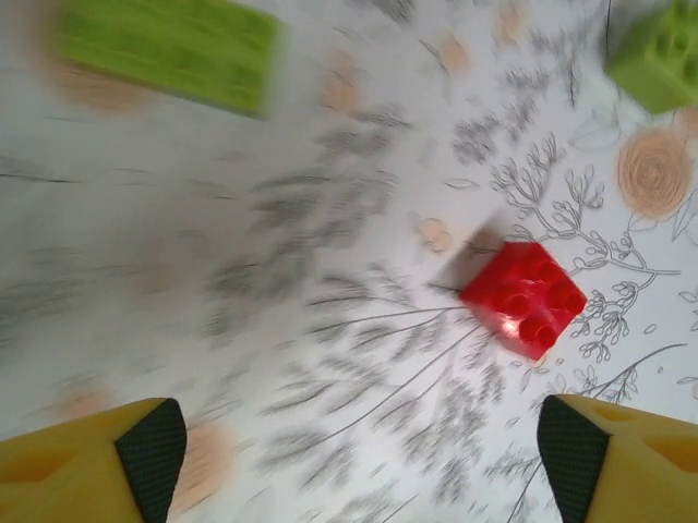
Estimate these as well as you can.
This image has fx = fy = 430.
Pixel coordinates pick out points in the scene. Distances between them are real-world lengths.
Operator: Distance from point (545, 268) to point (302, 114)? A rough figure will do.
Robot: 0.10 metres
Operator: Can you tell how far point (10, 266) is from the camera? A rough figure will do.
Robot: 0.13 metres
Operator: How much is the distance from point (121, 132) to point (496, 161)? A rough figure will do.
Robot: 0.14 metres
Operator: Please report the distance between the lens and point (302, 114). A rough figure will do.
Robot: 0.15 metres
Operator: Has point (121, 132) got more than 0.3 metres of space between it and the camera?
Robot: no
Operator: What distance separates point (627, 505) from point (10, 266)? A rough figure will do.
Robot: 0.17 metres
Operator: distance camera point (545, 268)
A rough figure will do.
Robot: 0.15 metres
